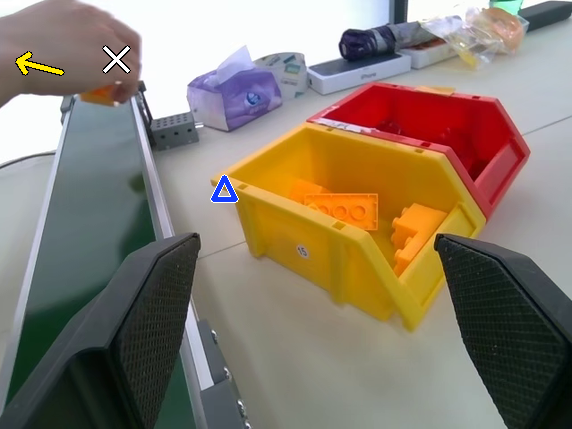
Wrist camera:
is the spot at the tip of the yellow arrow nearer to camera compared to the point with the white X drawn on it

yes

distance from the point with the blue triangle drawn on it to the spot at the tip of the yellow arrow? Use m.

0.162 metres

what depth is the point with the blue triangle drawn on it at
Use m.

0.268 metres

